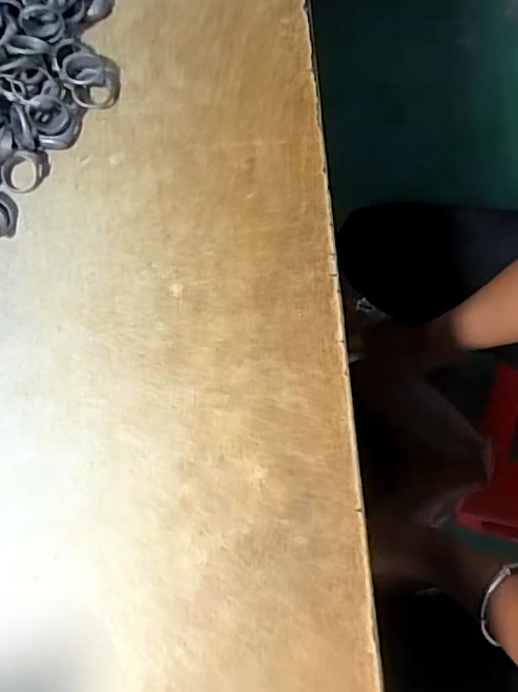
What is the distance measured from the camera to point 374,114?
3.839 feet

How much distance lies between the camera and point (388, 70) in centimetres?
119.2

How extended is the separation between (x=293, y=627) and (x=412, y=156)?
104.0 cm

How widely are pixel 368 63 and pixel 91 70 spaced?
1010mm

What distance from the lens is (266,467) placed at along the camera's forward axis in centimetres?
30.3

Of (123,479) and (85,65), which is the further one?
(85,65)

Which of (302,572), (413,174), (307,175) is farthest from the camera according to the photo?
(413,174)

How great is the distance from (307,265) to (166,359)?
0.086 meters

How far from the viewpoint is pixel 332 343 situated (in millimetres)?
308

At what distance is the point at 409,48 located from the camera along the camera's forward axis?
1.206 meters

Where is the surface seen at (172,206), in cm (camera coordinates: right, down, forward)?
(-4.6, -7.6, 33.0)

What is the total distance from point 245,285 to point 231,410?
0.210ft

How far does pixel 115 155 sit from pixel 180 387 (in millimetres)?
135

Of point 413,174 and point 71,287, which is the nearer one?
point 71,287

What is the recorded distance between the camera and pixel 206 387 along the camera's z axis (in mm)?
312

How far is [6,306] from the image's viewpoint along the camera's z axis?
13.08 inches

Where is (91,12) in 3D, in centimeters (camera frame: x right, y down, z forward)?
(-9.8, -19.7, 35.5)

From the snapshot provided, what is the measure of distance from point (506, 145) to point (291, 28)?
93.8 centimetres

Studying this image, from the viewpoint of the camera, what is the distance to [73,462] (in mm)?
311

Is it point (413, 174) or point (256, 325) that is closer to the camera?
point (256, 325)

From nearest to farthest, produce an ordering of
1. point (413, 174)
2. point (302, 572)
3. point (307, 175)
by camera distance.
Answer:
point (302, 572) < point (307, 175) < point (413, 174)

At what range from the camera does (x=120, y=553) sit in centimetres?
30.6

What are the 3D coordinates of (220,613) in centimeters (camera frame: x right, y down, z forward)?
(-1.6, 12.1, 29.5)
